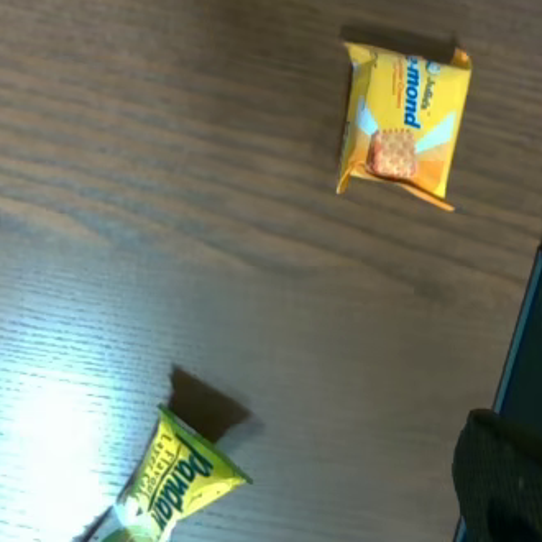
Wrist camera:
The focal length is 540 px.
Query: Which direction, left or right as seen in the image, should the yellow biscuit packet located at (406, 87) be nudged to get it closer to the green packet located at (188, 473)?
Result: left
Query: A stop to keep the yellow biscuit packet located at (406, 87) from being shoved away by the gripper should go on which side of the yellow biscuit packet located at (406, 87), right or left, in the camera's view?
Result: right
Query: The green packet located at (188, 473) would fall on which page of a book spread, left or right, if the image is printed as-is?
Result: left
